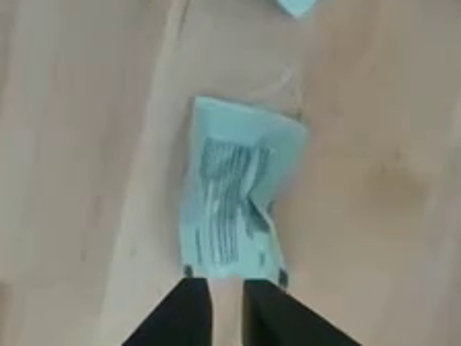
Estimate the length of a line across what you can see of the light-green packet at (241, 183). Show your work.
Physical span ~ 5.2 cm
Edges: (229, 274), (251, 109)
Span in pixels = sqrt((251 - 229)**2 + (274 - 109)**2) = 166 px
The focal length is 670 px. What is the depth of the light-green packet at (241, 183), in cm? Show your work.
Distance from the camera = focal length * physical span / span in pixels = 670 * 5.2 / 166 = 21.0 cm
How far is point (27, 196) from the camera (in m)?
0.22
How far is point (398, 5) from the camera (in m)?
0.19
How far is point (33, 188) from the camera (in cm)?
21.7
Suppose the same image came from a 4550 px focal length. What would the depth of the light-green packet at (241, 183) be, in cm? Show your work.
Distance from the camera = focal length * physical span / span in pixels = 4550 * 5.2 / 166 = 142.5 cm
